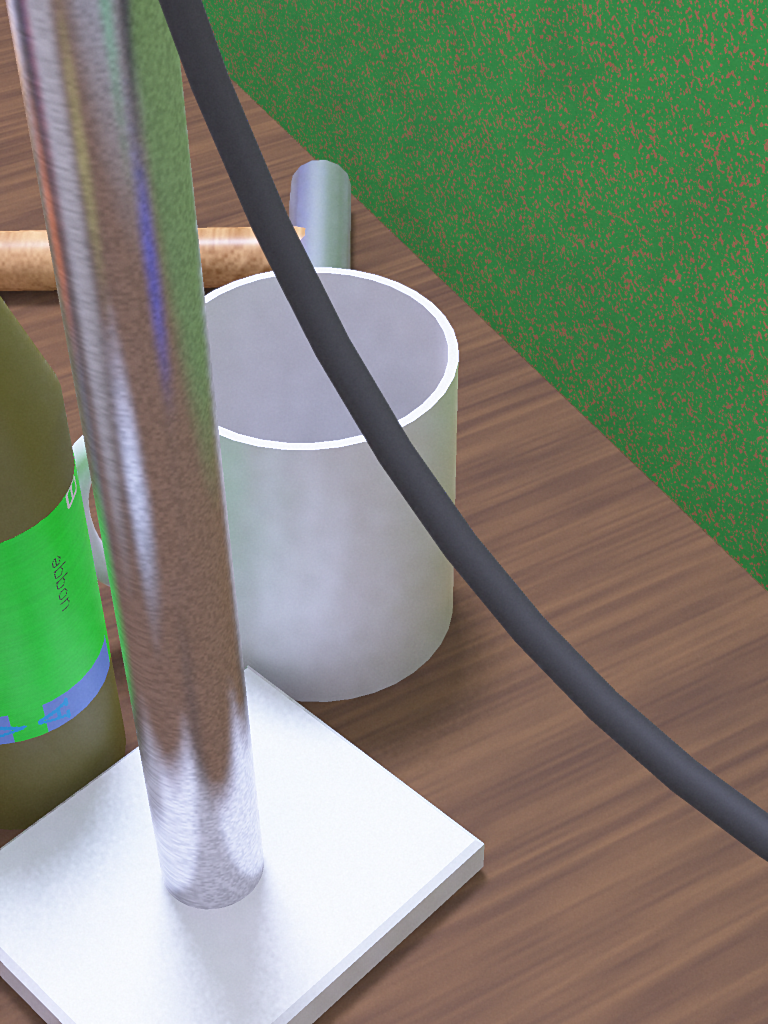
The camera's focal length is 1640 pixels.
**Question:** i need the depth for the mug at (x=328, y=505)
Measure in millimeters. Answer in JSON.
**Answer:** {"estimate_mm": 470}

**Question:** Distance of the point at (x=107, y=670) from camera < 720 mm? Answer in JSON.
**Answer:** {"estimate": true}

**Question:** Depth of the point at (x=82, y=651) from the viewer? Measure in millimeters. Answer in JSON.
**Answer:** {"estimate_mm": 463}

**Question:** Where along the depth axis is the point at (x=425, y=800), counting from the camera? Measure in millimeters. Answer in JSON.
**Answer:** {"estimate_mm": 481}

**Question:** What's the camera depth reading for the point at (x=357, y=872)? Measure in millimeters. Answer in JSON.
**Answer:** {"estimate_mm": 462}

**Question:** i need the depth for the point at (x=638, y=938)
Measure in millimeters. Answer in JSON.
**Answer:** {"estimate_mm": 462}

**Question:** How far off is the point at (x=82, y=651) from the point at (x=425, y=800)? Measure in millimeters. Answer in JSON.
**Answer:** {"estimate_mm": 109}

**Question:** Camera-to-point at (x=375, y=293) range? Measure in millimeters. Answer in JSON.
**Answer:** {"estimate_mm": 518}

